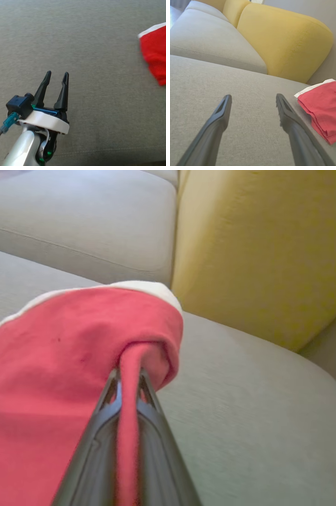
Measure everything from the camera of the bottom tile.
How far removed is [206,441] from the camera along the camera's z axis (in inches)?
8.26

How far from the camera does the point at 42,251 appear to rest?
463mm

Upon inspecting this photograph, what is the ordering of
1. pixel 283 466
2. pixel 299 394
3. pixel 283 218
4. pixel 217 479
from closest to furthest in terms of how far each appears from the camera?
pixel 217 479, pixel 283 466, pixel 299 394, pixel 283 218

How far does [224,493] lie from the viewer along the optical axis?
0.597 feet

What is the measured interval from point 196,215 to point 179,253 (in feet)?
0.28

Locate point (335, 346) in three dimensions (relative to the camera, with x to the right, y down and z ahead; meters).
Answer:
(0.317, 0.017, 0.495)

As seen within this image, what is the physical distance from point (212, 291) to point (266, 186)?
174 millimetres

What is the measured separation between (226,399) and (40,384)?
206mm

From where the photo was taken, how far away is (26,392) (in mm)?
105

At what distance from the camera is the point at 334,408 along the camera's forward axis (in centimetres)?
35.1

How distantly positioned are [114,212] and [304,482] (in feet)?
2.33

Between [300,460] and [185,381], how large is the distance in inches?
5.34

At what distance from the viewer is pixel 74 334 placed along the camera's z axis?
4.18 inches

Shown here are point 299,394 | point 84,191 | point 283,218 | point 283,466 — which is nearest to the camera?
point 283,466

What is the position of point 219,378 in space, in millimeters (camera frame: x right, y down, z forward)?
(61, 49, 285)

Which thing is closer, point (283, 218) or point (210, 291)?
point (283, 218)

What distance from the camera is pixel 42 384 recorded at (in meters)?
0.10

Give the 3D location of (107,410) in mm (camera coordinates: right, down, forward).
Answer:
(-20, 24, 73)

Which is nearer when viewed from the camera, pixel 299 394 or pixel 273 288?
pixel 299 394

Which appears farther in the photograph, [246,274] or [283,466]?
[246,274]

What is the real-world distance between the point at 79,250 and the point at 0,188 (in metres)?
0.33

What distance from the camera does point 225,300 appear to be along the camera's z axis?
0.48 m
